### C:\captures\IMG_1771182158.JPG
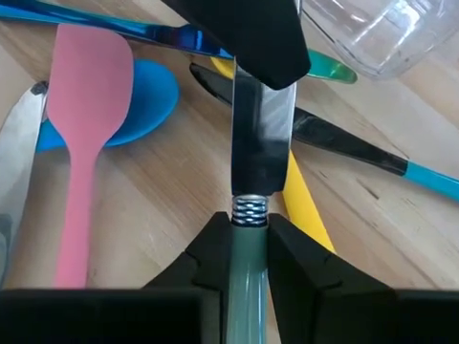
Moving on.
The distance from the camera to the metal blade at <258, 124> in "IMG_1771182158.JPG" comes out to 93 millimeters.
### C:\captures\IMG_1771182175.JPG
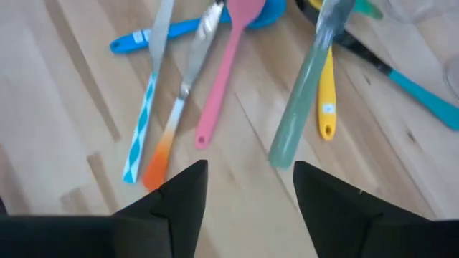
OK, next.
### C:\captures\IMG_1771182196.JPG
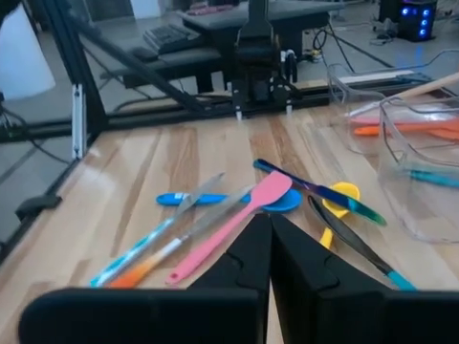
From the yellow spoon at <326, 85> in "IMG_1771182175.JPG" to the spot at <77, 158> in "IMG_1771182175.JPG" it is 280 millimeters.
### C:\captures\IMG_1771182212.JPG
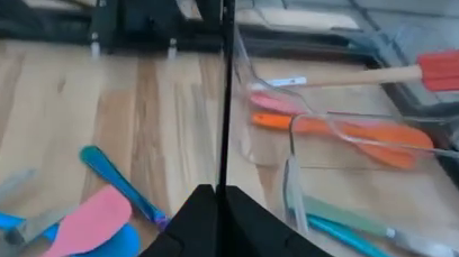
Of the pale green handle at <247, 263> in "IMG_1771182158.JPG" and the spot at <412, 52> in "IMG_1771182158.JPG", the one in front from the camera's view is the pale green handle at <247, 263> in "IMG_1771182158.JPG".
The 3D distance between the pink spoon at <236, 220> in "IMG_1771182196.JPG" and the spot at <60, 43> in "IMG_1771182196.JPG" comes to 482 millimeters.
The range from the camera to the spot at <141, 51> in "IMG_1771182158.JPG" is 185 millimeters.
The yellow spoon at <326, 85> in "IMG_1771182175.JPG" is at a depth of 248 millimeters.
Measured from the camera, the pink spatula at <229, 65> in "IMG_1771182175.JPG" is 252 millimeters away.
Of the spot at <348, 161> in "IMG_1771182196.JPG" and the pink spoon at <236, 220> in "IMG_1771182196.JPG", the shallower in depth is the pink spoon at <236, 220> in "IMG_1771182196.JPG".
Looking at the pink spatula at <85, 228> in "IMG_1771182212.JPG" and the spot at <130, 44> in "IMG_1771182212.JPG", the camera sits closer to the pink spatula at <85, 228> in "IMG_1771182212.JPG".
